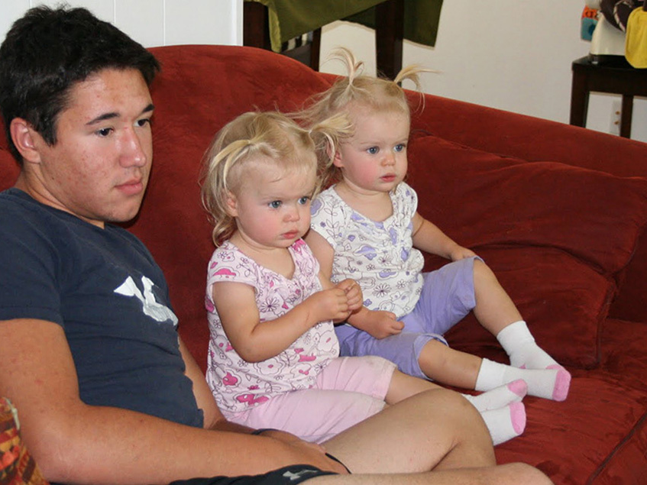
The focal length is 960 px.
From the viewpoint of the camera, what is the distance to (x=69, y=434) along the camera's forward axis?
45.1 inches

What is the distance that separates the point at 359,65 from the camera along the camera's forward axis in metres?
2.05

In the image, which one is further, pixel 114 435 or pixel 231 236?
pixel 231 236

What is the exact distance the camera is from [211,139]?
1915 millimetres

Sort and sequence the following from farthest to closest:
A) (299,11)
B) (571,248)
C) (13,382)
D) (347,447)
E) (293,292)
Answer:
1. (299,11)
2. (571,248)
3. (293,292)
4. (347,447)
5. (13,382)

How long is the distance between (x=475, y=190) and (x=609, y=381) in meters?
0.52

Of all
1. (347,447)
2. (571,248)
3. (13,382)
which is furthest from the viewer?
(571,248)

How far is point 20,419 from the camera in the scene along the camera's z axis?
3.72ft

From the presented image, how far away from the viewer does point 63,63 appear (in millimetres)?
1287

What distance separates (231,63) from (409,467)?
1041 millimetres

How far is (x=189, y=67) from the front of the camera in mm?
2017

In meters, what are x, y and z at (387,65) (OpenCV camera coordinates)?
(0.29, -0.80, 4.32)

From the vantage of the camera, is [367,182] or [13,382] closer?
[13,382]

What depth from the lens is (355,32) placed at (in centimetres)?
538

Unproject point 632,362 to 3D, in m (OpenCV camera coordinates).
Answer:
(0.64, 0.25, 1.99)

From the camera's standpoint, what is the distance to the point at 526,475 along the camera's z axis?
128cm

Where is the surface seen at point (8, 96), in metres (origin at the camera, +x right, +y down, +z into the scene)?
(-0.44, -0.20, 1.32)

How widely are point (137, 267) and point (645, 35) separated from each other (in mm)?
2971

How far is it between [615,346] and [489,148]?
568 mm

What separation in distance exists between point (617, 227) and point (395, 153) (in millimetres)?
512

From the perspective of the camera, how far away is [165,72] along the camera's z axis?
77.6 inches

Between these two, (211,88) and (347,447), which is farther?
(211,88)

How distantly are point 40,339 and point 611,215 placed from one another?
1.33 metres
